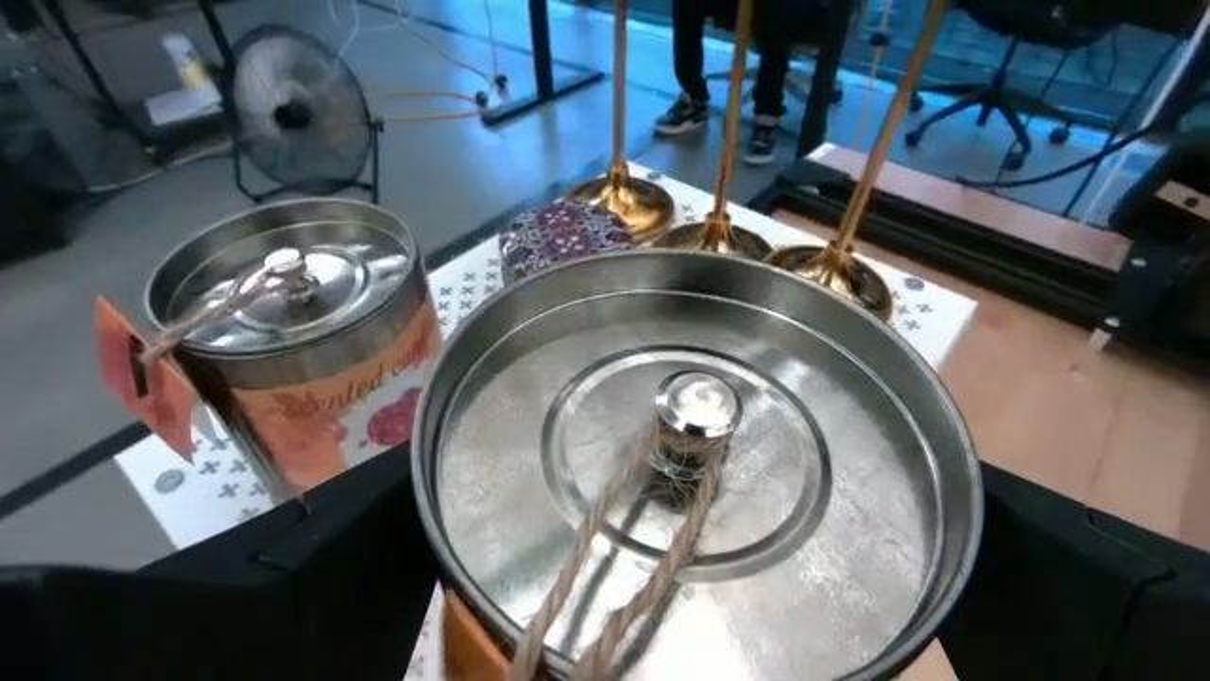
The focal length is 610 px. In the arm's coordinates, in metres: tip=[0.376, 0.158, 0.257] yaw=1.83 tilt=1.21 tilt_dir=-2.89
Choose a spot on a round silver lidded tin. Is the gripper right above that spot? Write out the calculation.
Round silver lidded tin: pixel (700, 436)
Spot straight below the gripper: (667, 453)
Gap right in the image ≈ 0.003 m
Gap up in the image ≈ -0.013 m (as if seen from straight overhead; perspective puts the point's pixel above the landing spot)
Image right, in the arm's axes = (cos(yaw), sin(yaw)) = (cos(1.83), sin(1.83)) = (-0.256, 0.967)
Image up, in the arm's axes = (-sin(yaw), cos(yaw)) = (-0.967, -0.256)
Move = gap right · image right + gap up · image up = 0.003 · (-0.256, 0.967) + (-0.013) · (-0.967, -0.256) = (0.012, 0.006) m
New position = tip + move = (0.376, 0.158) + (0.012, 0.006) = (0.388, 0.164) m
Length of the move = √(0.012² + 0.006²) = 0.013 m
Lined up (within 0.02 m)? 0.013 < 0.02, so yes
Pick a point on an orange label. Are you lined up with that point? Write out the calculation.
Orange label: pixel (299, 428)
Spot straight below the gripper: (667, 453)
Gap right in the image ≈ -0.098 m
Gap up in the image ≈ 0.046 m
Image right, in the arm's axes = (cos(yaw), sin(yaw)) = (cos(1.83), sin(1.83)) = (-0.256, 0.967)
Image up, in the arm's axes = (-sin(yaw), cos(yaw)) = (-0.967, -0.256)
Move = gap right · image right + gap up · image up = -0.098 · (-0.256, 0.967) + 0.046 · (-0.967, -0.256) = (-0.019, -0.107) m
New position = tip + move = (0.376, 0.158) + (-0.019, -0.107) = (0.357, 0.051) m
Length of the move = √((-0.019)² + (-0.107)²) = 0.109 m
Lined up (within 0.02 m)? 0.109 ≥ 0.02, so no
